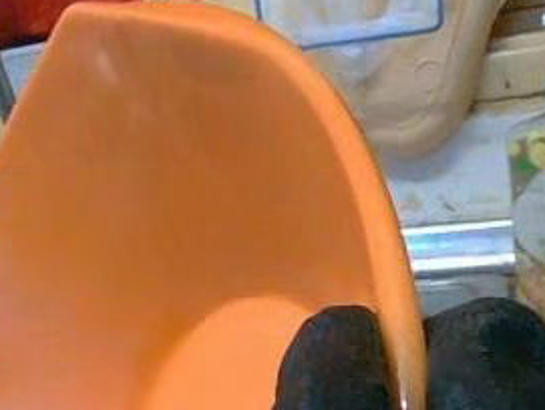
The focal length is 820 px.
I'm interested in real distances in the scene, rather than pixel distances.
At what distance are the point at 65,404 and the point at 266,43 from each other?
158 mm

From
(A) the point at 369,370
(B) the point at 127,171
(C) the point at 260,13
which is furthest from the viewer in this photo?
(C) the point at 260,13

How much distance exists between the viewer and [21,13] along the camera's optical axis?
0.744 m

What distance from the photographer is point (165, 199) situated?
8.21 inches

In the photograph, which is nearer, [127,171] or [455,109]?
[127,171]

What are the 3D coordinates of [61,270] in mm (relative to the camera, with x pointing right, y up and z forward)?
(-61, -19, 239)

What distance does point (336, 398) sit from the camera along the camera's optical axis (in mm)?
71

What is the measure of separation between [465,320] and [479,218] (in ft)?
1.793

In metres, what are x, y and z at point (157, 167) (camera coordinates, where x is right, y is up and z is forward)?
(-0.028, 0.009, 0.204)

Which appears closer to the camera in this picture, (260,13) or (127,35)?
(127,35)

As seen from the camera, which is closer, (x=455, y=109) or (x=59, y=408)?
(x=59, y=408)

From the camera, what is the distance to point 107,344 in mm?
239

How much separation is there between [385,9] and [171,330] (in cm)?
37.9

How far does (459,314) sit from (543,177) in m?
0.404

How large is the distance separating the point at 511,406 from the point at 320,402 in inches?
0.66

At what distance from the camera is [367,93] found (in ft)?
1.968

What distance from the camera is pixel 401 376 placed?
0.079 metres

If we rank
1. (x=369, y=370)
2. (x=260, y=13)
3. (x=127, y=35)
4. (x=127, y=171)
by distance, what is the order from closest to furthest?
1. (x=369, y=370)
2. (x=127, y=35)
3. (x=127, y=171)
4. (x=260, y=13)

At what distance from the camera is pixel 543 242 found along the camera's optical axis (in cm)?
47.5

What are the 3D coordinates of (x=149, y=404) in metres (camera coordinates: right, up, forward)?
(-0.035, -0.058, 0.235)

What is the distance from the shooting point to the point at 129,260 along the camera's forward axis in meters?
0.227

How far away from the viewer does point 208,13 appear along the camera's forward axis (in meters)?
0.154
